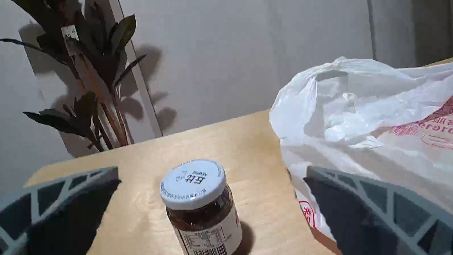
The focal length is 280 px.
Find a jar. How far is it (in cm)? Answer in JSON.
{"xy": [196, 193], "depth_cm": 20.4}
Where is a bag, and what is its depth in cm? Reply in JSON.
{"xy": [363, 117], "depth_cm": 37.1}
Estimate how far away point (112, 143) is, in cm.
144.4
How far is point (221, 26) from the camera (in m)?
1.573
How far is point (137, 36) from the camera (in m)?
1.549
